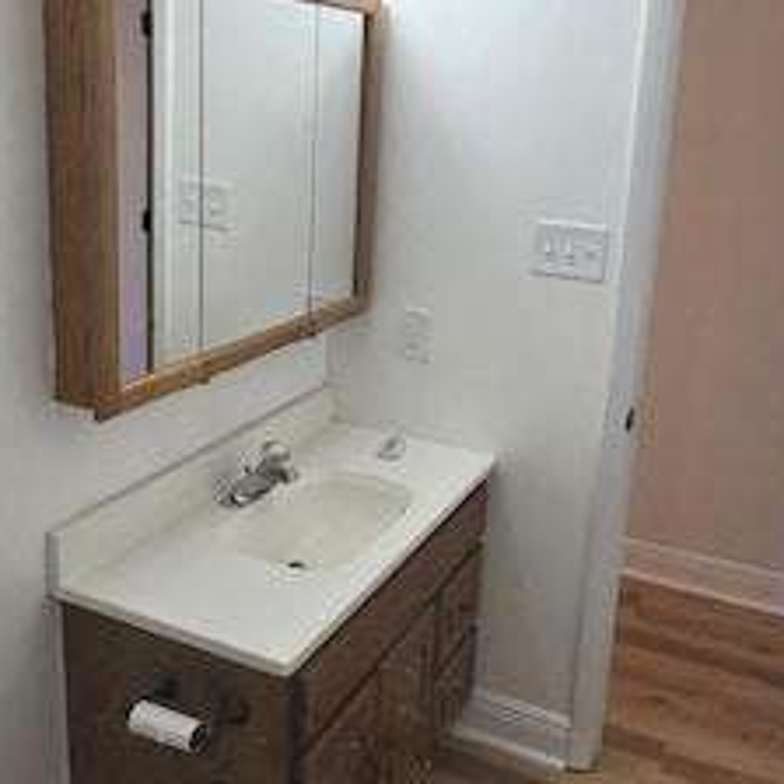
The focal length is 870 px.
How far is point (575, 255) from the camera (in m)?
2.033
